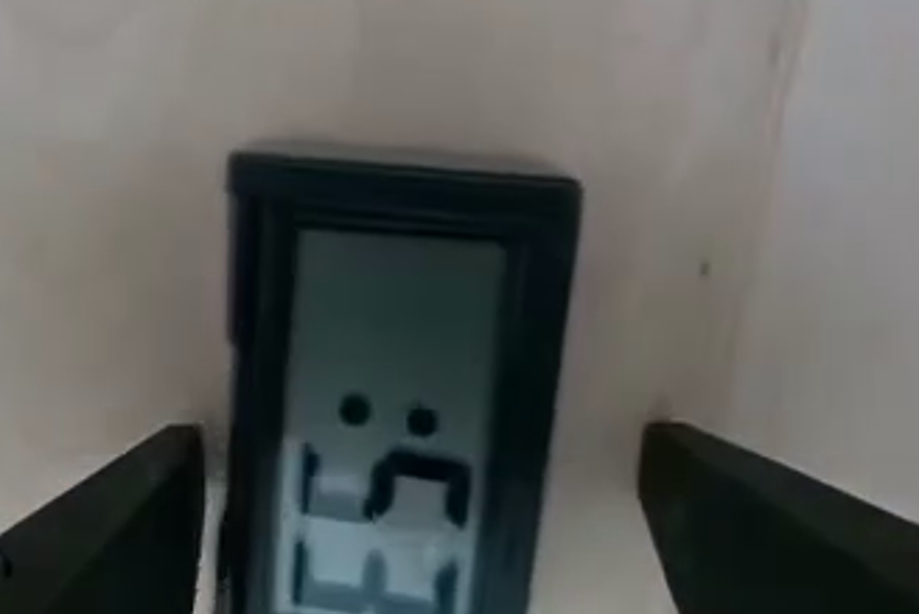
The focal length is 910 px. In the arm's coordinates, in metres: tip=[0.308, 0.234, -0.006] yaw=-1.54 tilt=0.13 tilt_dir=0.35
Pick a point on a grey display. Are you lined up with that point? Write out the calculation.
Grey display: at (396, 433)
Going straight down, the gripper lands at: (419, 454)
Error right in the picture ≈ -0.003 m
Error up in the picture ≈ 0.007 m
Picture right, in the arm's axes = (cos(yaw), sin(yaw)) = (cos(-1.54), sin(-1.54)) = (0.031, -1.000)
Picture up, in the arm's axes = (-sin(yaw), cos(yaw)) = (1.000, 0.031)
Move = error right · picture right + error up · picture up = -0.003 · (0.031, -1.000) + 0.007 · (1.000, 0.031) = (0.007, 0.003) m
Goal = tip + move = (0.308, 0.234) + (0.007, 0.003) = (0.315, 0.237) m
Length of the move = √(0.007² + 0.003²) = 0.008 m
Lined up (within 0.02 m)? 0.008 < 0.02, so yes
